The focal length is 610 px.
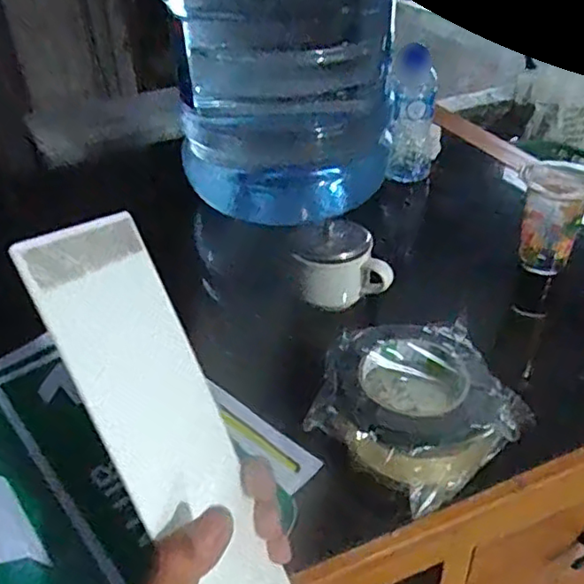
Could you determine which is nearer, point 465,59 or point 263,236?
point 263,236

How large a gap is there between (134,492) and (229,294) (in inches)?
23.91

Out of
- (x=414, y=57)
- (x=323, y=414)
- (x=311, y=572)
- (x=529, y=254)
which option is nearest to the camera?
(x=311, y=572)

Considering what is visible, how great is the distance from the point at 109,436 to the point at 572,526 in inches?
17.64

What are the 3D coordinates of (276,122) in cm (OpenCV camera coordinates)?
(-1.9, -20.3, 73.5)

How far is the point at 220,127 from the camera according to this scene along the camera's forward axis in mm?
733

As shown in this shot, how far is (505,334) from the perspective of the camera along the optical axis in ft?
2.253

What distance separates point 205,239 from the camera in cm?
84.6

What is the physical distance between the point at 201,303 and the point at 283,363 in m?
0.149

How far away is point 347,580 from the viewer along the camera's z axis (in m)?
0.420

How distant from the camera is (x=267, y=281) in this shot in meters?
0.885

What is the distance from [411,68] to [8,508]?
0.642 m

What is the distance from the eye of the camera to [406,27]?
2698mm

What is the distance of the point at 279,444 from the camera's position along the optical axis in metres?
0.469

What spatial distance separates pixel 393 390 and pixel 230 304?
435 mm

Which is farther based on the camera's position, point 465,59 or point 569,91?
point 465,59

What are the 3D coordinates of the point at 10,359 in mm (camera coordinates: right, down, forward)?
(-254, 61, 554)

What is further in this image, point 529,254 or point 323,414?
point 529,254

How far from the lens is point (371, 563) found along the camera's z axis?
0.423m

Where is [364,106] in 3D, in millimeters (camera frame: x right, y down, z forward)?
(84, -215, 711)

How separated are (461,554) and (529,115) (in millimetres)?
1616

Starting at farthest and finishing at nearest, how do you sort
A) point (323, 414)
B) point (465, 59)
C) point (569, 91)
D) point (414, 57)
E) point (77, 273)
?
point (465, 59) → point (569, 91) → point (414, 57) → point (323, 414) → point (77, 273)

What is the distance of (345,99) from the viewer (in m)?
0.709
